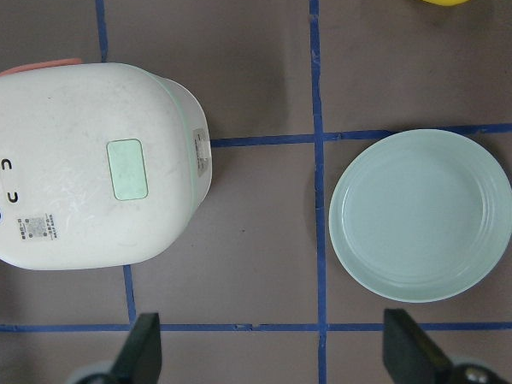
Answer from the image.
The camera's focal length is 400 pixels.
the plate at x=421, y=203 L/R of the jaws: right
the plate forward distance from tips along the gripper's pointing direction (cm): 29.7
